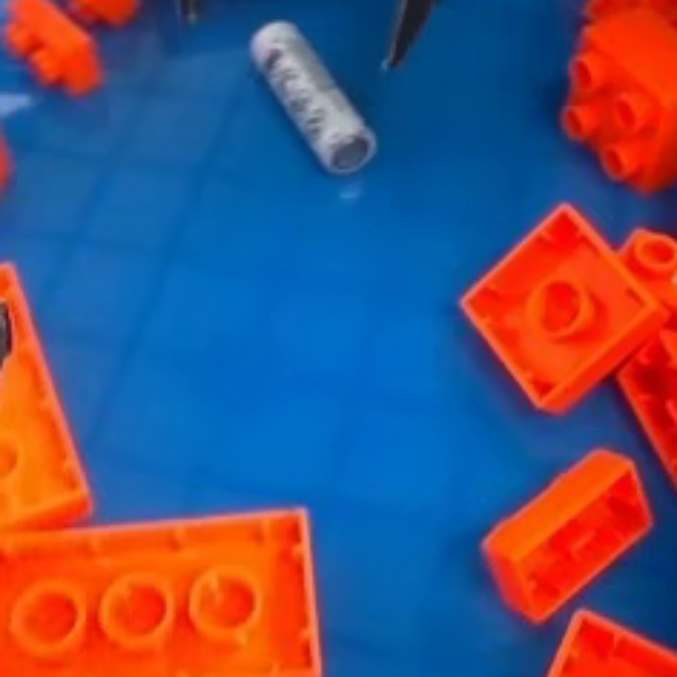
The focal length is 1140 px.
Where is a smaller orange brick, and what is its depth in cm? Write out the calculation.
Position in the image: (552, 546)
Opposite edges: (500, 590), (636, 475)
Size in the image = sqrt((636 - 500)**2 + (590 - 475)**2) = 178 px
Physical size ~ 3.2 cm
Depth = focal length * physical size / size in the image = 1140 * 3.2 / 178 = 20.5 cm
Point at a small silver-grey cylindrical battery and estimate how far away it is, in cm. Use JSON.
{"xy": [334, 130], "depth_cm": 26.2}
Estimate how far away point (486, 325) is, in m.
0.227
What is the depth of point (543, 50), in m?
0.291
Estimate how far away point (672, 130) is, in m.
0.245
